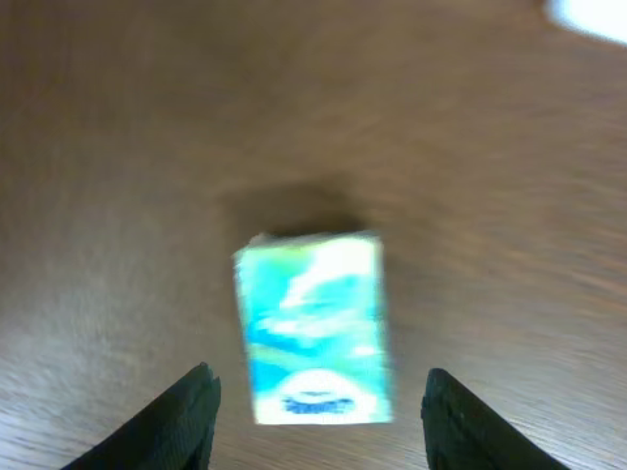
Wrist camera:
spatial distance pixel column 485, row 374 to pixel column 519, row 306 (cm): 3.3
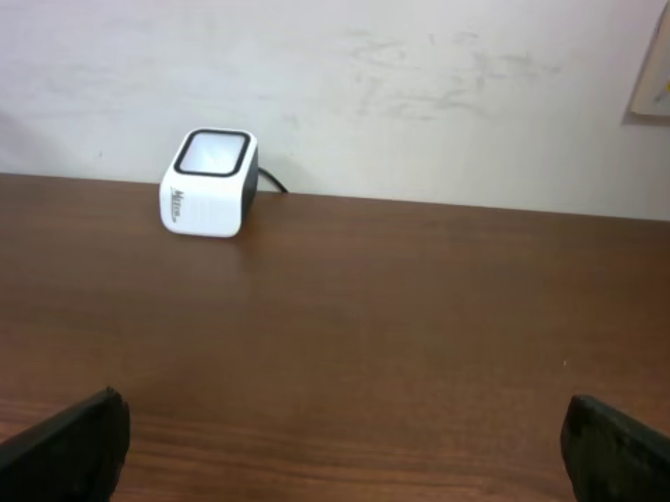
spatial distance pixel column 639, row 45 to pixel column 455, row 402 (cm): 49.5
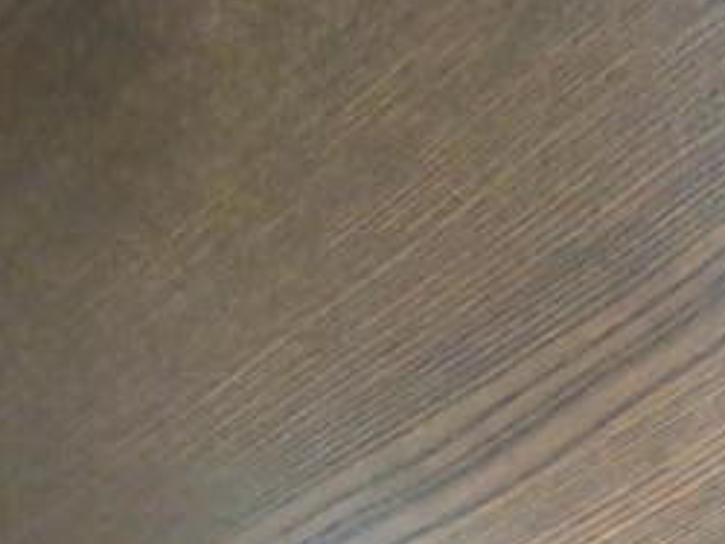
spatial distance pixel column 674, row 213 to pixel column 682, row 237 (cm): 0.6
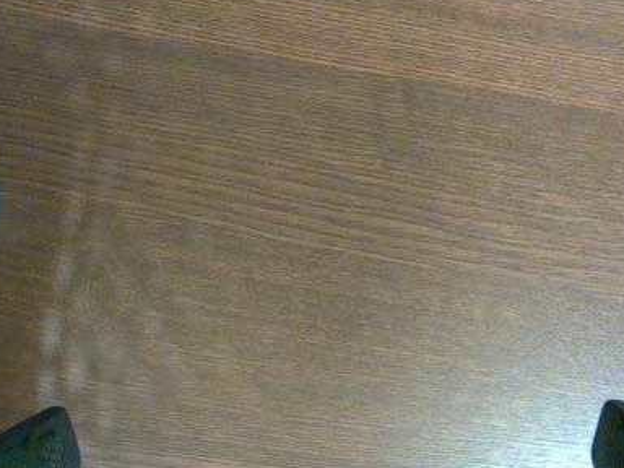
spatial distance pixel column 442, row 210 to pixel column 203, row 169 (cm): 14.2
